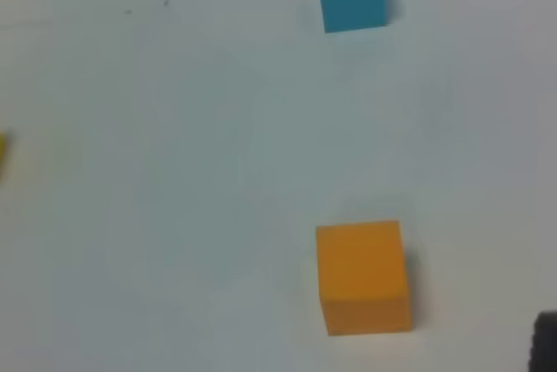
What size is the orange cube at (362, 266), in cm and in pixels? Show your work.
True size ≈ 5.3 cm
Endpoints: (359, 223), (368, 333)
Size in the image = √((368 − 359)² + (333 − 223)²) = 110 px
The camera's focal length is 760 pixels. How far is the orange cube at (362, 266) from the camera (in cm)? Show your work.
Depth = focal length × true size ÷ size in the image = 760 × 5.3 ÷ 110 = 36.6 cm
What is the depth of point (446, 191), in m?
0.409
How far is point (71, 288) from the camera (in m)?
0.425
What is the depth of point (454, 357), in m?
0.354
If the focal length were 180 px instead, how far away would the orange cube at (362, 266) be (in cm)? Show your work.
Depth = focal length × true size ÷ size in the image = 180 × 5.3 ÷ 110 = 8.7 cm
